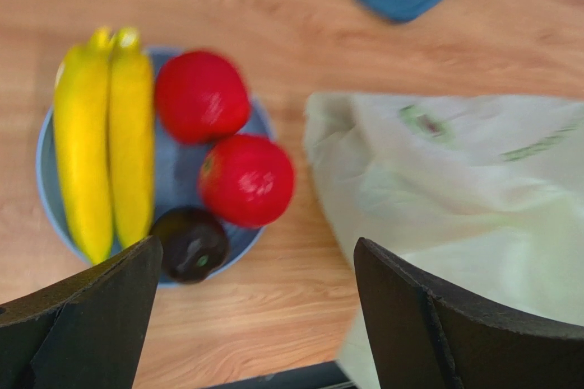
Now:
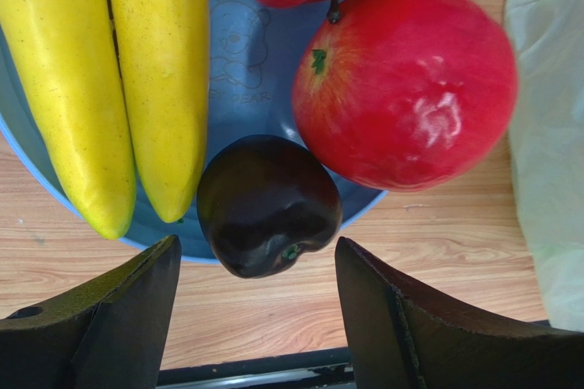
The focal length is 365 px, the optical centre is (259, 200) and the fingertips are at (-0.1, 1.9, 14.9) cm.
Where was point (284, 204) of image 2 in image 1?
[197, 233]
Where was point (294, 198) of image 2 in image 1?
[202, 230]
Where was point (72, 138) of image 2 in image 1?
[85, 202]
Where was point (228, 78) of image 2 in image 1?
[164, 181]
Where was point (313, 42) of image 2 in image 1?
[204, 158]
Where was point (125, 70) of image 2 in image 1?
[113, 173]
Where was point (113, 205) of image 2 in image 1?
[101, 240]
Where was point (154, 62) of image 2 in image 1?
[128, 168]
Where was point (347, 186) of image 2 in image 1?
[230, 228]
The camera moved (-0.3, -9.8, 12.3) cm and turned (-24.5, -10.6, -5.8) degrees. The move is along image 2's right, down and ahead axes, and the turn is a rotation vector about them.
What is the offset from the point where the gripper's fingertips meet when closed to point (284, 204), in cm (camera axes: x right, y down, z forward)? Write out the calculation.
Match in image 1: (197, 233)
Lens distortion: small
With the camera's turn undone = (197, 233) rotated by (24.5, 10.6, 5.8) degrees = (270, 69)
Disparity in y = 69 - 204 = -135 px
Pixels from centre = 69 - 200 = -131 px
Depth = (focal length * move down - pixels from centre * move ahead) / disparity = (365 * (-9.8) - (-131) * 12.3) / (-135) = (-3577 - (-1611.3)) / (-135) = -1965.7 / (-135) = 14.6 cm
Right of the camera = (x - centre x) * depth / focal length = (284 - 259) * 14.6 / 365 = 1.0 cm
Down from the camera = (y - centre y) * depth / focal length = (204 - 200) * 14.6 / 365 = 0.2 cm
From the fingertips = (right, down, depth) - fingertips = (1.0, 0.2, 14.6) - (-0.1, 1.9, 14.9) = (1.1, -1.7, -0.3) cm
Would closing now pinch that exact spot? maybe
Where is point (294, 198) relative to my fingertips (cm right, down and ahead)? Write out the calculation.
Match in image 1: (202, 230)
Lens distortion: small
With the camera's turn undone = (202, 230) rotated by (24.5, 10.6, 5.8) degrees = (275, 66)
Disparity in y = 66 - 198 = -132 px
Pixels from centre = 66 - 200 = -134 px
Depth = (focal length * move down - pixels from centre * move ahead) / disparity = (365 * (-9.8) - (-134) * 12.3) / (-132) = (-3577 - (-1648.2)) / (-132) = -1928.8 / (-132) = 14.6 cm
Right of the camera = (x - centre x) * depth / focal length = (294 - 259) * 14.6 / 365 = 1.4 cm
Down from the camera = (y - centre y) * depth / focal length = (198 - 200) * 14.6 / 365 = -0.1 cm
From the fingertips = (right, down, depth) - fingertips = (1.4, -0.1, 14.6) - (-0.1, 1.9, 14.9) = (1.5, -2.0, -0.3) cm
Would closing now pinch that exact spot? maybe
